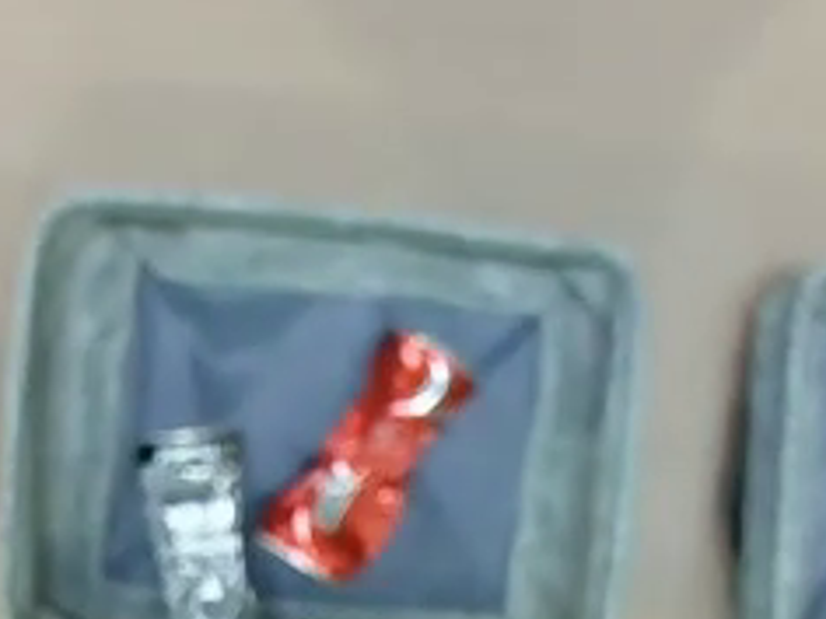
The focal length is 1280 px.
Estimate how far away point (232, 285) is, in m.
0.643
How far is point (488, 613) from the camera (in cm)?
64.8
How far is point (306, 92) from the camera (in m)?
0.646
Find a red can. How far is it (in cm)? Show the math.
Position in the image: (334, 519)
Edge pixels: (298, 567), (446, 350)
Size in pixels = sqrt((446 - 298)^2 + (567 - 350)^2) = 263 px
Physical size: about 12.3 cm
Distance from the camera = focal length * physical size / size in pixels = 1280 * 12.3 / 263 = 59.9 cm
